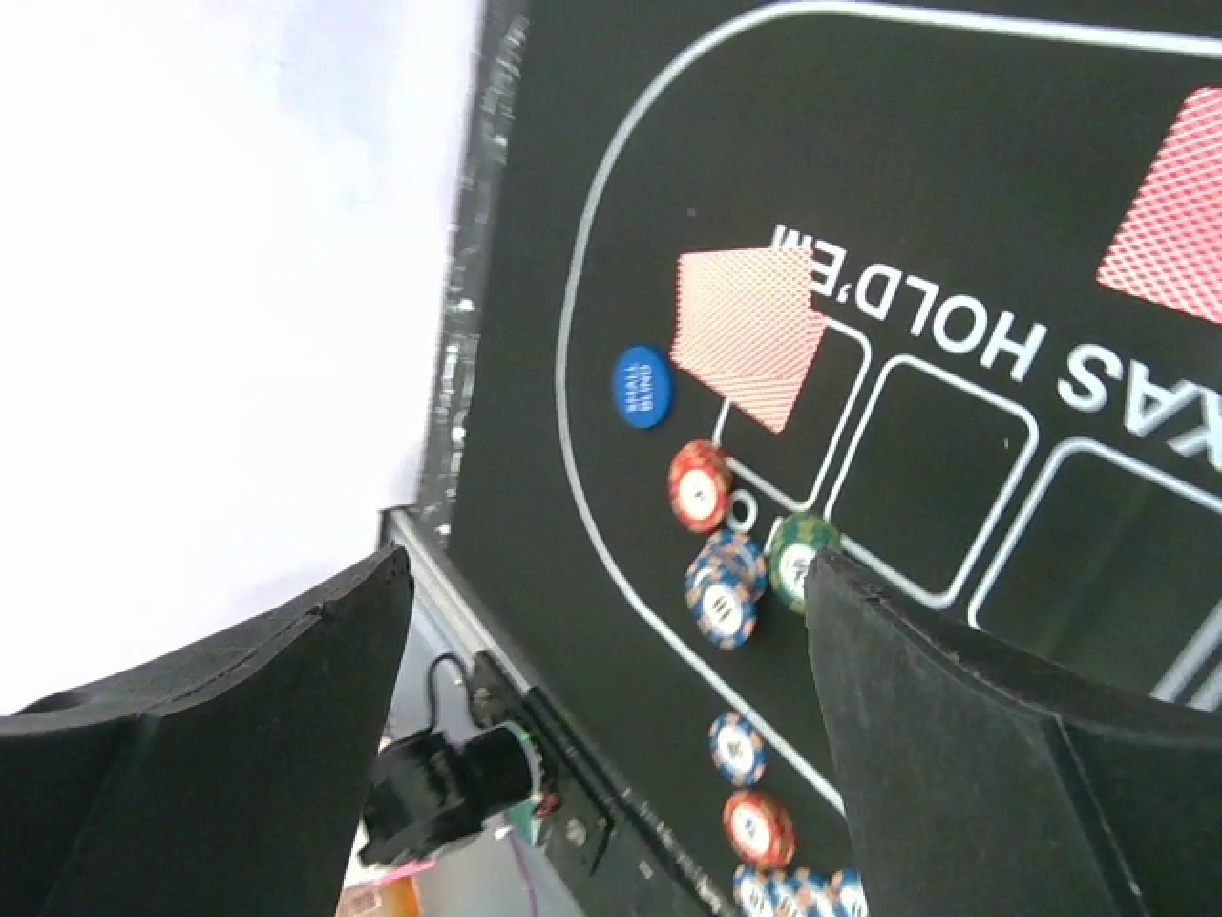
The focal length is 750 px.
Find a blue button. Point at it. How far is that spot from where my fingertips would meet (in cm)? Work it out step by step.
Where the fingertips would meet: pixel (604, 565), depth ≈ 14.9 cm
Blue button: pixel (642, 386), depth ≈ 45.1 cm
Forward = object depth − fingertip depth = 45.1 − 14.9 = 30.2 cm
Right of the fingertips ≈ 2.0 cm
Down from the fingertips ≈ -6.7 cm
Distance = √(forward² + right² + down²) = √(30.2² + 2.0² + (-6.7)²) = 31.0 cm
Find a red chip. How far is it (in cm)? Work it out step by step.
Location: (697, 478)
Edge pixels: (699, 440), (699, 532)
Size in the image = 532 − 440 = 92 px
Actual size ≈ 5.0 cm
Depth = focal length × actual size / size in the image = 750 × 5.0 / 92 = 40.8 cm
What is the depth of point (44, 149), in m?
0.475
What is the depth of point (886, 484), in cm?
33.7
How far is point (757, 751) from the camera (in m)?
0.420
